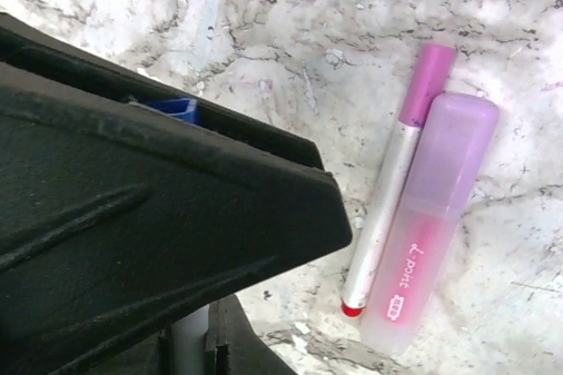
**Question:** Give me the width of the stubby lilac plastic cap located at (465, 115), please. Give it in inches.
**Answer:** 1 in

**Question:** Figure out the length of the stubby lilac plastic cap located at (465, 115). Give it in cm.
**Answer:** 5 cm

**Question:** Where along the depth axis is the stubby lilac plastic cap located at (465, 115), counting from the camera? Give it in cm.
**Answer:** 17 cm

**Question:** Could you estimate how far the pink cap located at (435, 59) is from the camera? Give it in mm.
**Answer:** 180 mm

